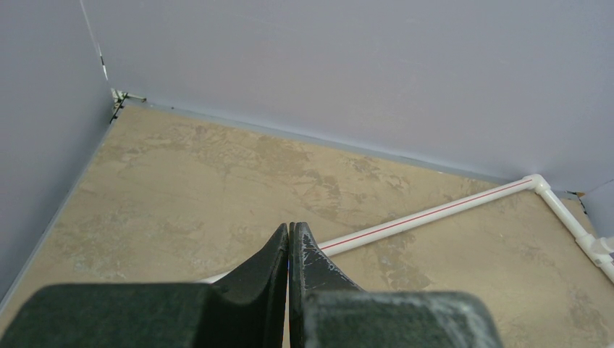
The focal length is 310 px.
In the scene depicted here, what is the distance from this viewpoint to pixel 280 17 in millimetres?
477

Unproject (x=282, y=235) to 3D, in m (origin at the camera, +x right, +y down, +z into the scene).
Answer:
(-0.012, 0.023, 0.121)

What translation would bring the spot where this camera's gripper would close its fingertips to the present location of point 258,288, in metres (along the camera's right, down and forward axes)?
(-0.005, 0.001, -0.075)

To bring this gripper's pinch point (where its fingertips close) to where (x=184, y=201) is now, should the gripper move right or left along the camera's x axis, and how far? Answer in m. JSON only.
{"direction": "left", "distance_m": 0.208}

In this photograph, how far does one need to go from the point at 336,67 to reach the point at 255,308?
21.49 inches

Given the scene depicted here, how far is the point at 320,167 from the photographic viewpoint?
644mm

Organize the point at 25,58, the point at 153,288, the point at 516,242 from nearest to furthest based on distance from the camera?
the point at 153,288
the point at 25,58
the point at 516,242

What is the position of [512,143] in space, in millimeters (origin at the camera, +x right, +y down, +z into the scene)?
(438, -74, 672)

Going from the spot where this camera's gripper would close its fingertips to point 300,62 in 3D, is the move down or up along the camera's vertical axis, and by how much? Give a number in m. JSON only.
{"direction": "up", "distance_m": 0.224}

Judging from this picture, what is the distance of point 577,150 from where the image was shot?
0.679 metres

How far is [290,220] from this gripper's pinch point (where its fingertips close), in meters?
0.418

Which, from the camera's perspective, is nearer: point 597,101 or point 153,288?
point 153,288

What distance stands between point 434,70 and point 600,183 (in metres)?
0.603

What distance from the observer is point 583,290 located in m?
0.642

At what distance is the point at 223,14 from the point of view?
0.479 metres

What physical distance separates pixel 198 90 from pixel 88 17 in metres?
0.198

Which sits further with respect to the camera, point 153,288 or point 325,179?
point 325,179

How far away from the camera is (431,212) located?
0.627 m

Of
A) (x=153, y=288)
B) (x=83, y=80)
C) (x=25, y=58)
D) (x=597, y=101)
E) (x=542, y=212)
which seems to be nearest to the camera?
(x=153, y=288)

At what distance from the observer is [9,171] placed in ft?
1.325

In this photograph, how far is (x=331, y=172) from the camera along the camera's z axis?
2.117 ft

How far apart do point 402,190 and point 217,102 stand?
0.426 meters

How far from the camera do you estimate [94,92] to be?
566 mm

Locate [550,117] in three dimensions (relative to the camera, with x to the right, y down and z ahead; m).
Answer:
(0.470, -0.118, 0.604)

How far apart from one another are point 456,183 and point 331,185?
31.1 cm
